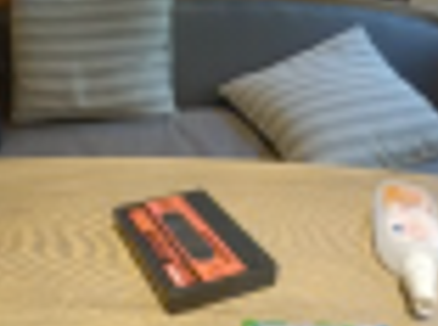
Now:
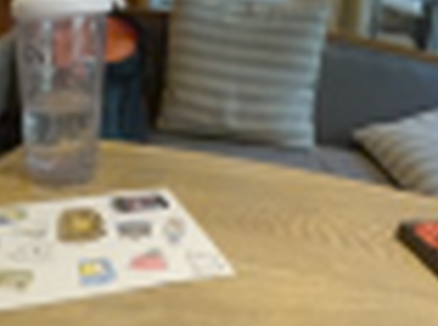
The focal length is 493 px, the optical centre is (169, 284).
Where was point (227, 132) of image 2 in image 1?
[79, 113]
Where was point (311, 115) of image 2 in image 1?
[169, 78]
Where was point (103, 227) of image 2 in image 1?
out of view
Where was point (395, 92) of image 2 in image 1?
[261, 38]
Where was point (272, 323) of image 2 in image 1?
out of view
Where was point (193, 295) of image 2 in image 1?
out of view
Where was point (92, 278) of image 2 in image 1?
out of view
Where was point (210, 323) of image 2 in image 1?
out of view
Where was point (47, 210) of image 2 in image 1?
out of view
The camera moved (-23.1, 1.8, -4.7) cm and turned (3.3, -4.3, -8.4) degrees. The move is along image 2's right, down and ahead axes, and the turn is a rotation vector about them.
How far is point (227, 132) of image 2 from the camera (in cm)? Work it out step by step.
Same point in image 1: (79, 113)
Lens distortion: too large to triangulate
Estimated depth ~ 125.7 cm
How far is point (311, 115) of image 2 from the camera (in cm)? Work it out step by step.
Same point in image 1: (169, 78)
Lens distortion: too large to triangulate
Estimated depth ~ 126.5 cm
